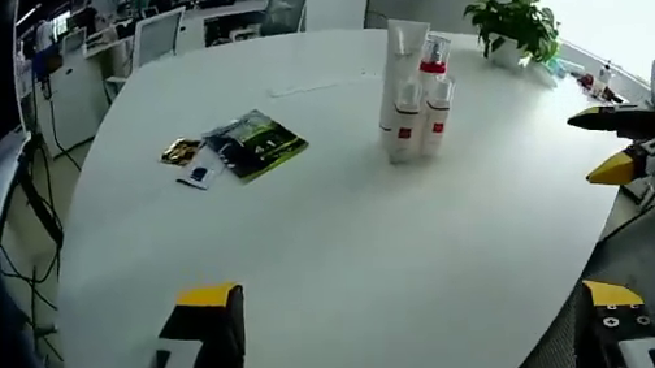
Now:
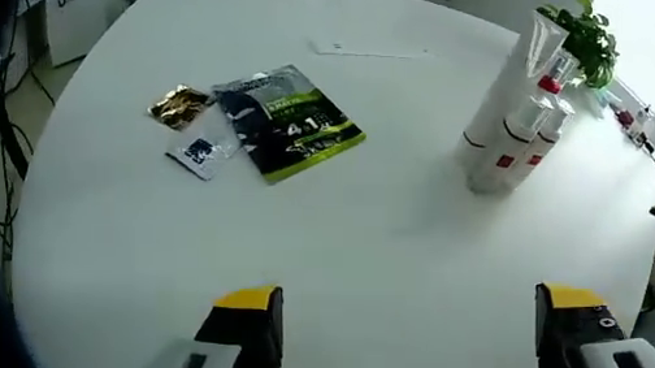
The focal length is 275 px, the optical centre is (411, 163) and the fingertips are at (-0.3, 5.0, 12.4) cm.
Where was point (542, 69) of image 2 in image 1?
[419, 57]
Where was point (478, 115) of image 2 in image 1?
[382, 106]
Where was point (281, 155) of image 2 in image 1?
[252, 166]
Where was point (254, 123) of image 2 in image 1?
[232, 151]
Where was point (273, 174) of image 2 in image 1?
[247, 177]
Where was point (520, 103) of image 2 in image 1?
[399, 86]
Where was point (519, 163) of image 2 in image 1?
[425, 133]
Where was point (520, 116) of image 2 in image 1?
[402, 96]
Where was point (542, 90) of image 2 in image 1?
[425, 72]
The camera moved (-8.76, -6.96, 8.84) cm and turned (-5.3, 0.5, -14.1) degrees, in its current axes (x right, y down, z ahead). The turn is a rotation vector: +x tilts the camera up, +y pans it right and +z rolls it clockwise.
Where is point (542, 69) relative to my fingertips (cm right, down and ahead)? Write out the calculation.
In image 1: (419, 57)
Lens distortion: too large to triangulate
Estimated depth ≈ 23.9 cm
Right of the camera ≈ 13.0 cm
Down from the camera ≈ -9.3 cm
Offset = (right, down, depth) − fingertips = (13.0, -9.3, 23.9) − (-0.3, 5.0, 12.4) = (13.3, -14.3, 11.5) cm
Between the fingers? no
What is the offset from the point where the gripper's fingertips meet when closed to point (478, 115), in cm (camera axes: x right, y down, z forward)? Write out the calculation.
In image 1: (382, 106)
Lens distortion: small
Corrected for the turn = (382, 106) rotated by (5.3, -0.5, 14.1) degrees = (397, 73)
Disparity in x = 397 − 478 = -81 px
Pixels from centre = 397 − 411 = -14 px
Depth = (focal length × move right − pixels from centre × move ahead) / disparity = (275 × (-8.76) − (-14) × 8.84) / (-81) = (-2409 − (-123.76)) / (-81) = -2285.24 / (-81) = 28.2 cm
Right of the camera ≈ 7.2 cm
Down from the camera ≈ -5.1 cm
Offset = (right, down, depth) − fingertips = (7.2, -5.1, 28.2) − (-0.3, 5.0, 12.4) = (7.5, -10.1, 15.8) cm
Between the fingers? no
